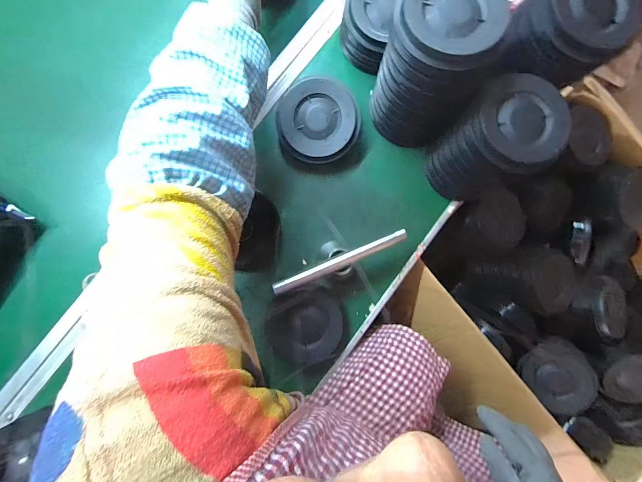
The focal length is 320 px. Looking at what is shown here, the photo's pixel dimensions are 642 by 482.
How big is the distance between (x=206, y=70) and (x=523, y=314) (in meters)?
0.652

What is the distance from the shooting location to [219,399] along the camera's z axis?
18.8 cm

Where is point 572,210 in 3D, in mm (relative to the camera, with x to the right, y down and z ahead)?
(489, -60, 618)

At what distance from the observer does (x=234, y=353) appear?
233mm

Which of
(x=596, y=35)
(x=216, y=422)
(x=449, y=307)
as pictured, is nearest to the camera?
(x=216, y=422)

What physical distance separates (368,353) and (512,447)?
0.694ft

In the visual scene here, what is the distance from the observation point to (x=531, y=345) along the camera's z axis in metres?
0.604

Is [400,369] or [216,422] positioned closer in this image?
[216,422]

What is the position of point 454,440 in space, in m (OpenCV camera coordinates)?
(0.235, 0.351, 0.560)

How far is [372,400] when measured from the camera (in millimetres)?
448

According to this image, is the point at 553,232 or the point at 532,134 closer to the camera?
the point at 532,134

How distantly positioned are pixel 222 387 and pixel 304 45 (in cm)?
50.9

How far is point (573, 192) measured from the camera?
24.10 inches

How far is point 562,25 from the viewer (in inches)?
13.80

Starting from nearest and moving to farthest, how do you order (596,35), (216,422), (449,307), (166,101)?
(216,422), (166,101), (596,35), (449,307)

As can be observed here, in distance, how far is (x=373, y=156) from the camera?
50.8cm

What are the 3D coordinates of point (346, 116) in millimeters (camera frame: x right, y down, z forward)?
(37, -181, 463)

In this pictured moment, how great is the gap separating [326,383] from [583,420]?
0.515 metres

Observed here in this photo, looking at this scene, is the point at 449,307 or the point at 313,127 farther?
the point at 449,307

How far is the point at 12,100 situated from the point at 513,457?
0.999 metres

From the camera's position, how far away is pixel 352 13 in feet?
1.498

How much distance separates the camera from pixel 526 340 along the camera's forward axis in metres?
0.606

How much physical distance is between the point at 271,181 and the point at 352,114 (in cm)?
15.5
